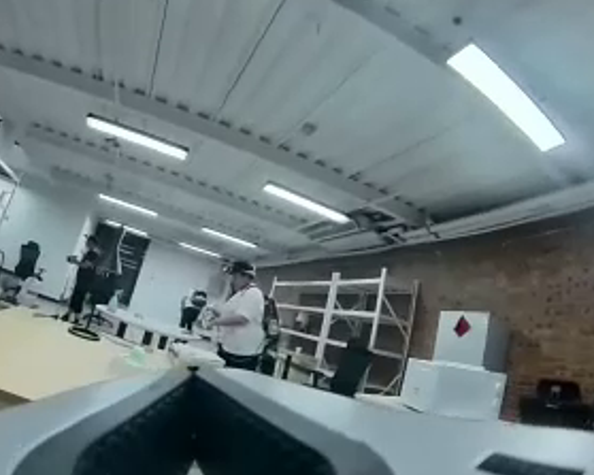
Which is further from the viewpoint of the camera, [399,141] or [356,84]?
[399,141]

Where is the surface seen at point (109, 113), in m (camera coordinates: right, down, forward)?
(-2.199, -1.520, 3.262)

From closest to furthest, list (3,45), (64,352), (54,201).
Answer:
(64,352) < (3,45) < (54,201)

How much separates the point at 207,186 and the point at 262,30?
304.6 centimetres

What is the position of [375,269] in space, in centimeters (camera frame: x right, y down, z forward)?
(122.4, 49.3, 519.4)

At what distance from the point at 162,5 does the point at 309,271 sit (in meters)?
5.219

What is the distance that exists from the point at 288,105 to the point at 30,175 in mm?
4380

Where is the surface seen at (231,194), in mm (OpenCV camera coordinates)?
(-1013, -669, 4972)

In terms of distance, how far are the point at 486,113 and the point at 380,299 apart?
7.802 feet

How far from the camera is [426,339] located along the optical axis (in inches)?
162.67

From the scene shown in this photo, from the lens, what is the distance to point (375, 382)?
4400mm

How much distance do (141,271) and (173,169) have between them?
5.696 feet

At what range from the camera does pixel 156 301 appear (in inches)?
187.15

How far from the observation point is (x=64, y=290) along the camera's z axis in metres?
4.071

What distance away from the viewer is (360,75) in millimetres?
2419

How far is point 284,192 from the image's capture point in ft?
12.824

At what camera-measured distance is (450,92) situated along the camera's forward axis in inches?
95.49

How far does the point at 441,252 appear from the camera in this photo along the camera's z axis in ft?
14.270

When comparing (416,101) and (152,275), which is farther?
(152,275)

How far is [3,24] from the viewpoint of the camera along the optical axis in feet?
6.013

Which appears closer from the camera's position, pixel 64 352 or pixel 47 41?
pixel 64 352

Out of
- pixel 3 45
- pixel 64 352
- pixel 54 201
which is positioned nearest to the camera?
pixel 64 352

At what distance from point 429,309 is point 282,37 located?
362.2 cm
